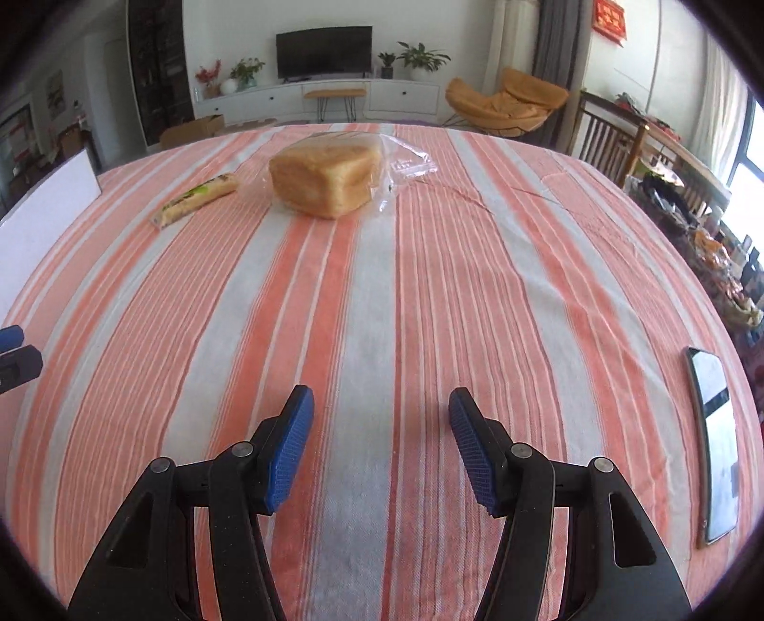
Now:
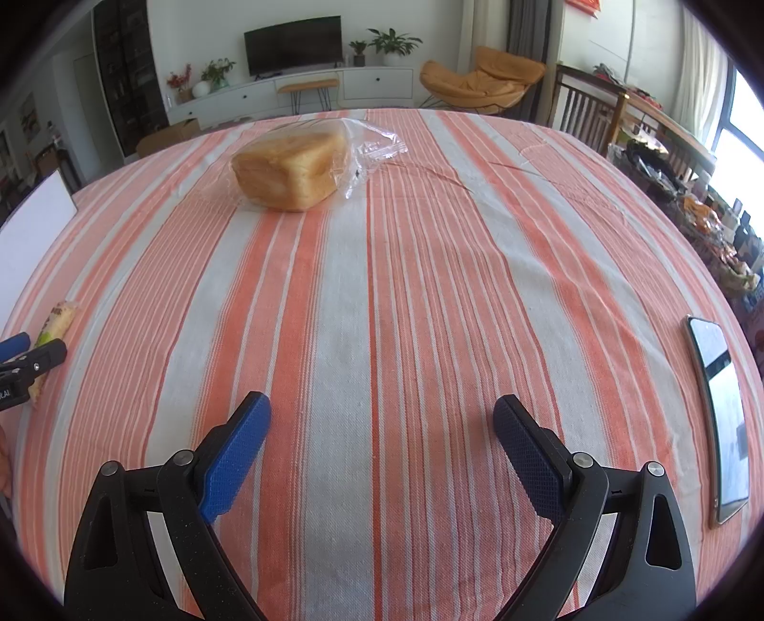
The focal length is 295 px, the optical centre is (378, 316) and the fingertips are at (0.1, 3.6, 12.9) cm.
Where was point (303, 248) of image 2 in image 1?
[335, 254]
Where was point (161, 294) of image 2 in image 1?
[190, 283]
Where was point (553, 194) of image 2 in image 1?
[570, 223]
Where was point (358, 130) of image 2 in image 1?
[393, 147]
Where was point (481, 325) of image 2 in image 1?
[497, 340]
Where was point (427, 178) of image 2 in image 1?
[453, 198]
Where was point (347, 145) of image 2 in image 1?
[383, 161]
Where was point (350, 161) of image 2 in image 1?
[384, 176]
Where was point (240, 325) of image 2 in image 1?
[271, 320]
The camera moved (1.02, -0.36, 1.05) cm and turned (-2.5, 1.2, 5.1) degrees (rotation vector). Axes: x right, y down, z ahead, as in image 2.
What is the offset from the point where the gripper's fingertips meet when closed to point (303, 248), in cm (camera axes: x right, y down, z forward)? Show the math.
In image 1: (335, 254)
Lens distortion: too large to triangulate
Depth by eye ≈ 17.5 cm
Right of the camera ≈ -4.6 cm
Down from the camera ≈ -4.2 cm
Offset = (right, down, depth) − fingertips = (-4.6, -4.2, 17.5) − (0.1, 3.6, 12.9) = (-4.7, -7.8, 4.6) cm
Between the fingers? no
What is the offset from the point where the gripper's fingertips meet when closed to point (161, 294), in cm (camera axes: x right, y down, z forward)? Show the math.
In image 1: (190, 283)
Lens distortion: too large to triangulate
Depth by eye ≈ 15.6 cm
Right of the camera ≈ -14.3 cm
Down from the camera ≈ -1.4 cm
Offset = (right, down, depth) − fingertips = (-14.3, -1.4, 15.6) − (0.1, 3.6, 12.9) = (-14.4, -5.0, 2.7) cm
Between the fingers? no
